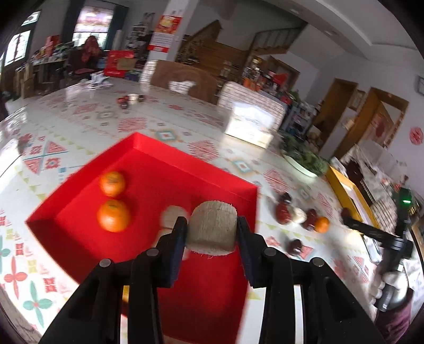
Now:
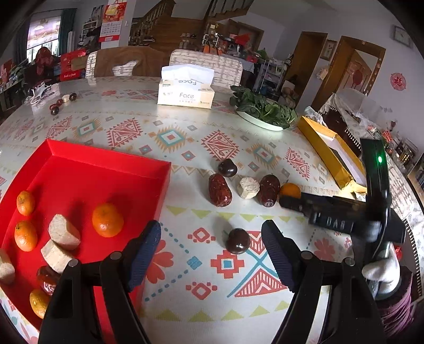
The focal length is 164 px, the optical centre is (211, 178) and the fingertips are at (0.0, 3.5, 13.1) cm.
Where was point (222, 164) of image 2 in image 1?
[283, 195]
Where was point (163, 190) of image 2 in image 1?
[256, 206]
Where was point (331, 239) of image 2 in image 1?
[344, 262]
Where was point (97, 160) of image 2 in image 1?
[194, 169]
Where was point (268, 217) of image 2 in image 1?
[308, 238]
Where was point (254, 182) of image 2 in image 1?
[302, 212]
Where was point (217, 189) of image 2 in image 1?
[284, 211]
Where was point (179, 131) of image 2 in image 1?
[247, 163]
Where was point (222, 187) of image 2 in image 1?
[287, 211]
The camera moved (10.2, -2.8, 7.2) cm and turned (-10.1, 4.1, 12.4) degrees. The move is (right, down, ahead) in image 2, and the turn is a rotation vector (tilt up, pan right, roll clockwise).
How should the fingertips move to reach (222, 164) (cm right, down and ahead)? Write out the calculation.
Same point in image 1: (283, 195)
Lens distortion: too large to triangulate
Depth ≈ 23.4 cm
Right of the camera = (x − centre x) × depth / focal length = (222 − 211) × 23.4 / 164 = 1.6 cm
Down from the camera = (y − centre y) × depth / focal length = (164 − 178) × 23.4 / 164 = -2.0 cm
From the fingertips = (right, down, depth) − fingertips = (1.6, -2.0, 23.4) − (0.0, 3.5, 13.1) = (1.6, -5.5, 10.3) cm
Would the fingertips close on that exact spot? no
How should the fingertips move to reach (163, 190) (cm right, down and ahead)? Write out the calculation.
Same point in image 1: (256, 206)
Lens distortion: small
With the camera's turn undone = (256, 206) rotated by (10.1, -4.1, -12.4) degrees = (245, 168)
Parallax in x = 245 − 163 = 82 px
Pixels from centre = 245 − 211 = 34 px
Depth = (focal length × move right − pixels from centre × move ahead) / parallax = (164 × 10.2 − 34 × 7.2) / 82 = (1672.8 − 244.8) / 82 = 1428 / 82 = 17.4 cm
Right of the camera ≈ -5.3 cm
Down from the camera ≈ 1.3 cm
From the fingertips = (right, down, depth) − fingertips = (-5.3, 1.3, 17.4) − (0.0, 3.5, 13.1) = (-5.3, -2.2, 4.3) cm
Would the fingertips close on that exact spot? no
